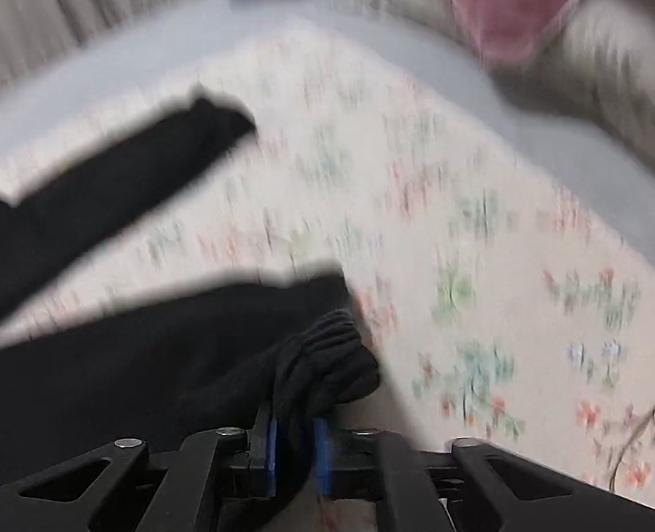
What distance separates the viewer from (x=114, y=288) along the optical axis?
10.84 inches

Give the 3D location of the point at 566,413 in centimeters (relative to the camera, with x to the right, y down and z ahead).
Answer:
(9.5, 5.5, 15.8)

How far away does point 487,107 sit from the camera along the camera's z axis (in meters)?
0.323

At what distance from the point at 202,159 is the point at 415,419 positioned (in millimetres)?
270

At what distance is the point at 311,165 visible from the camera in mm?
316

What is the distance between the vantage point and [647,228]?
8.22 inches

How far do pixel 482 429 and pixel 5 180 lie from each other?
600mm

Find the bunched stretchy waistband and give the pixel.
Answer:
(326, 360)

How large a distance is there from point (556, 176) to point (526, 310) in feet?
0.346

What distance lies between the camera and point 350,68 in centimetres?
42.4

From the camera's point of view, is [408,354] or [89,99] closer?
[408,354]

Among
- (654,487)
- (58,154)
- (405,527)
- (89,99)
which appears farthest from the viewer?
(89,99)

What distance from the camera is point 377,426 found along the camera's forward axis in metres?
0.177

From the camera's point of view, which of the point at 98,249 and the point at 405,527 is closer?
the point at 405,527

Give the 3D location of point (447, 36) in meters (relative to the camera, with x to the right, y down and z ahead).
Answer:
(0.126, -0.238, 0.429)

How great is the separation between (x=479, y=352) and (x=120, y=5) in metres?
2.337

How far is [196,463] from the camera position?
7.8cm

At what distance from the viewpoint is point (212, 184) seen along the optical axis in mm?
331
